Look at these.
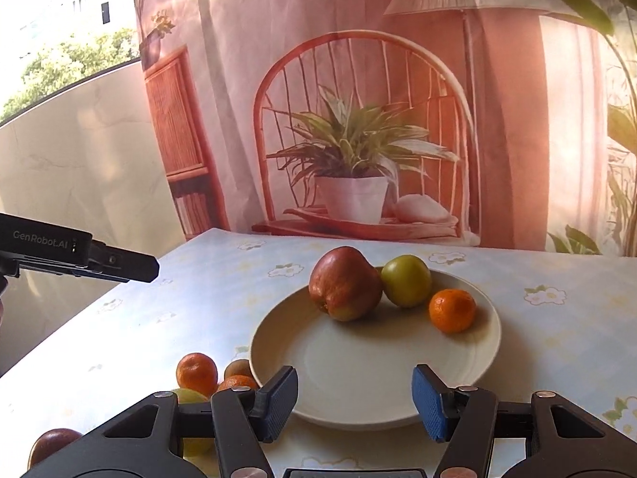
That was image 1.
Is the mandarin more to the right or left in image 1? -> right
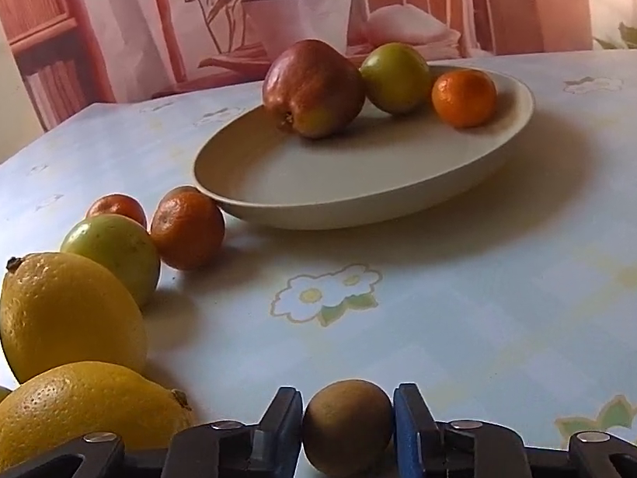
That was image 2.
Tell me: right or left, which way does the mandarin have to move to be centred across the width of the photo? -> left
